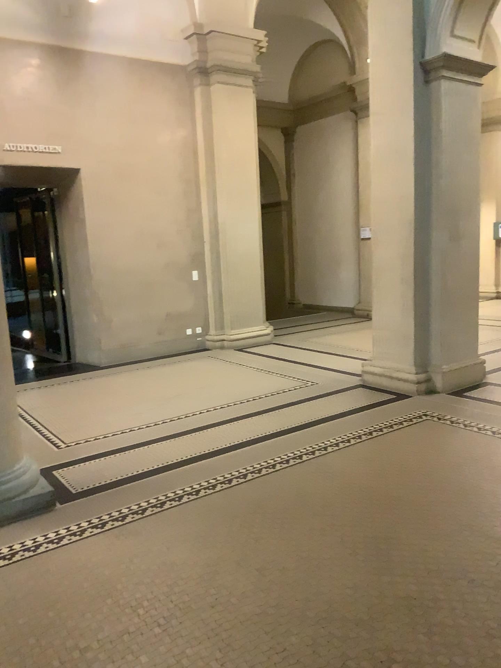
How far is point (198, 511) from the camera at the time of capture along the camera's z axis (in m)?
3.28

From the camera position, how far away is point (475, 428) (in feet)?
14.3

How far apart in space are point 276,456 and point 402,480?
36.4 inches

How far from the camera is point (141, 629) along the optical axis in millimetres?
2297

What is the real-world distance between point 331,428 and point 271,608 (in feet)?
7.55

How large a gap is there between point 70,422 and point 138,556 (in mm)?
2278

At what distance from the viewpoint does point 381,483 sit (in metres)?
3.55

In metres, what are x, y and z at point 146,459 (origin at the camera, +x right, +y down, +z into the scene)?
(-0.77, 0.99, 4.14)

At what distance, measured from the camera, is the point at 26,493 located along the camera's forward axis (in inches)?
133

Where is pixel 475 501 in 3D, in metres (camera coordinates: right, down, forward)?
(1.31, 1.01, 3.22)

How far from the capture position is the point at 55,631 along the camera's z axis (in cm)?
231

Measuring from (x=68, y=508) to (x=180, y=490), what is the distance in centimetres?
69

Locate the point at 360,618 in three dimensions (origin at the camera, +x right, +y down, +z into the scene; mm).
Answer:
(456, 1201, 2287)

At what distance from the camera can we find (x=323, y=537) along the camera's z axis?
292cm

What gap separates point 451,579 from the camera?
8.22 ft

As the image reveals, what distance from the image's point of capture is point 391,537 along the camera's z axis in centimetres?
288
